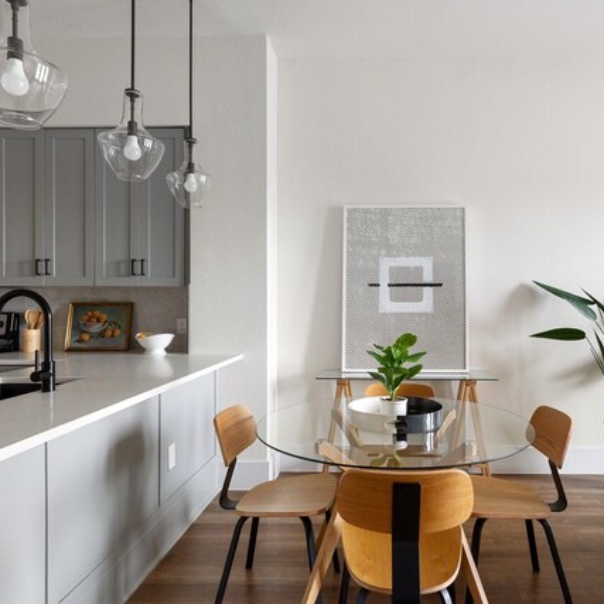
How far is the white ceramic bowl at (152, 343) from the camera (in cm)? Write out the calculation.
Edge pixels: (134, 336), (174, 338)
Real size ≈ 26.6 cm
Size in pixels = √((174 − 134)² + (338 − 336)²) = 40 px
Focal length ≈ 500 px
Distance from the camera = focal length × real size / size in pixels = 500 × 26.6 / 40 = 332.5 cm
